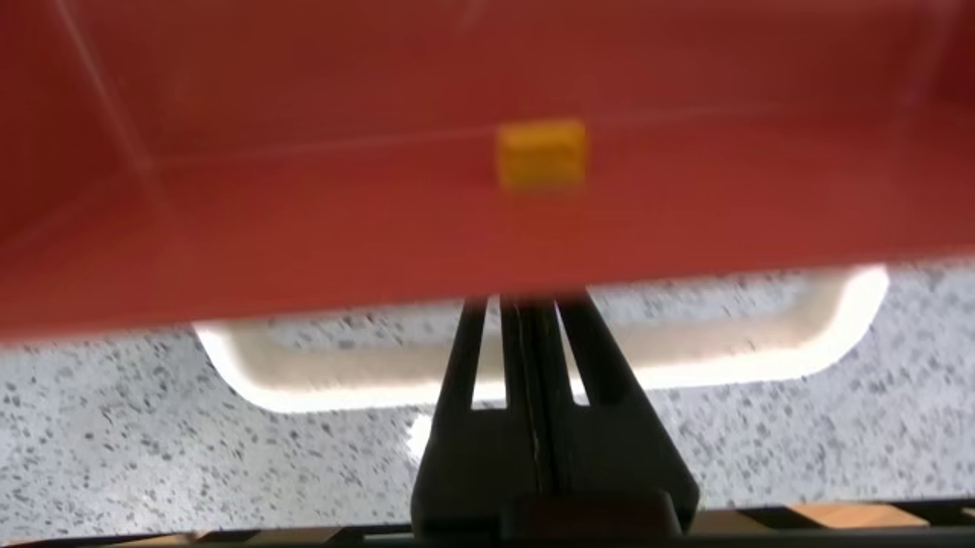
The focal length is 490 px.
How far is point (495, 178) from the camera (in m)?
0.094
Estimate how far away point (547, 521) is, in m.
0.062
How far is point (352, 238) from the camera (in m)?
0.078
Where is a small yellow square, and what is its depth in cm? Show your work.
Location: (540, 145)
Edge pixels: (498, 155), (585, 155)
Size in pixels = 585 − 498 = 87 px
True size ≈ 1.4 cm
Distance = focal length × true size ÷ size in pixels = 490 × 1.4 ÷ 87 = 7.9 cm
